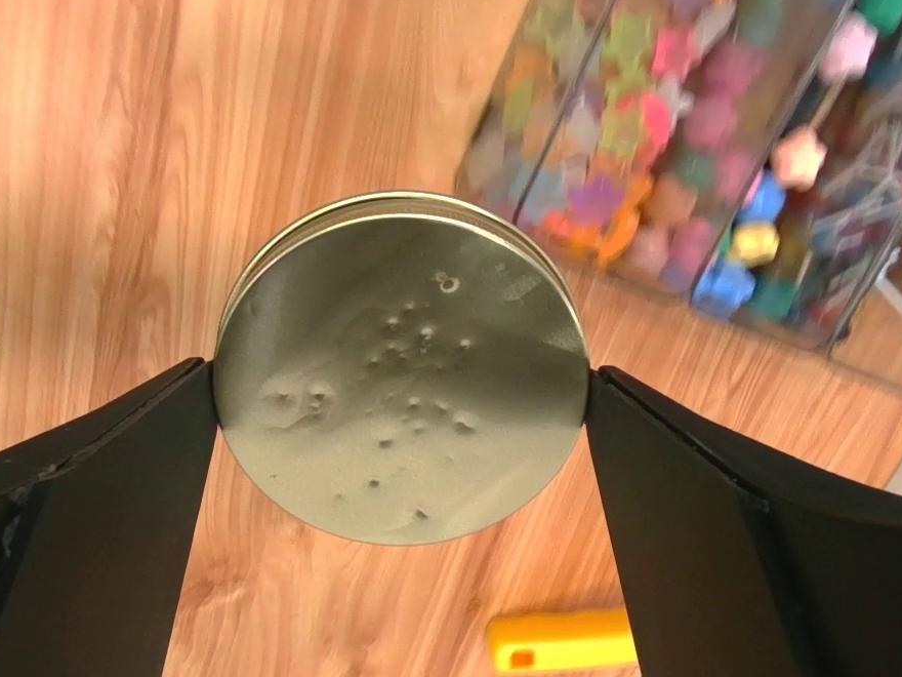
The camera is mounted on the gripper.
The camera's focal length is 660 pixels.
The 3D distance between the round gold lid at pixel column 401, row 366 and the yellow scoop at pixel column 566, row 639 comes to 11.1 inches.
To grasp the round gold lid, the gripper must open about 3.1 inches.
